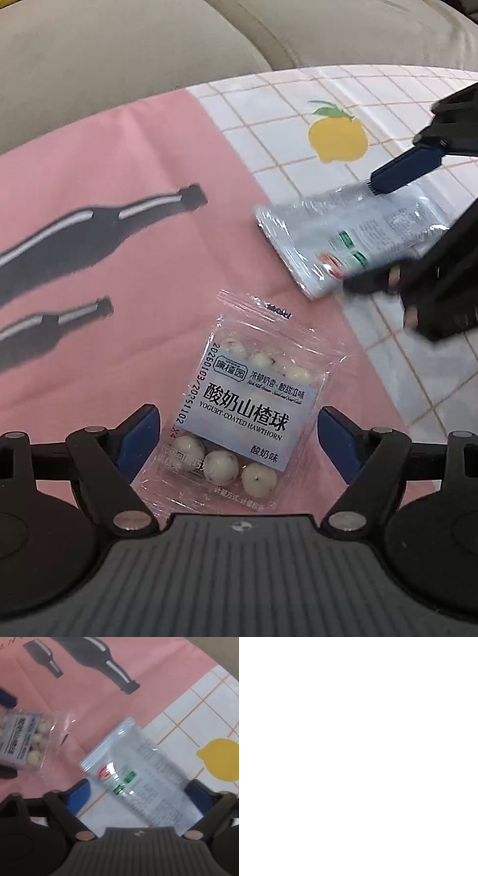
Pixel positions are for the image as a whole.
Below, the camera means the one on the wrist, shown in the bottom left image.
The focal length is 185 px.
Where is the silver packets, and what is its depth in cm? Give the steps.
Location: (143, 782)
Edge pixels: (125, 805), (171, 760)
Span in pixels = sqrt((171 - 125)**2 + (805 - 760)**2) = 64 px
Physical span ~ 5.9 cm
Depth = focal length * physical span / span in pixels = 185 * 5.9 / 64 = 17.1 cm
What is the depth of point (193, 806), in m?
0.156
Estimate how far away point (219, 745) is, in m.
0.182
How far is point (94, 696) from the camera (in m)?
0.185
